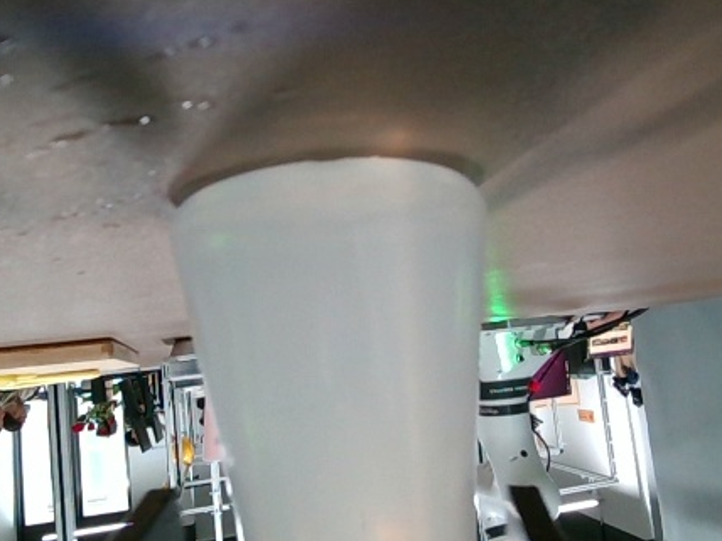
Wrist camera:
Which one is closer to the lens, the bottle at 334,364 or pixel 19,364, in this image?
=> the bottle at 334,364
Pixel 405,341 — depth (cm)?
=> 13.5cm
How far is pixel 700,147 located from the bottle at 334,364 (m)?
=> 0.093m
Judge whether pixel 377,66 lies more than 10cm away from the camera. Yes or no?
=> no
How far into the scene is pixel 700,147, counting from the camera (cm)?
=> 14.0cm
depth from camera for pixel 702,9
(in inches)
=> 3.0in
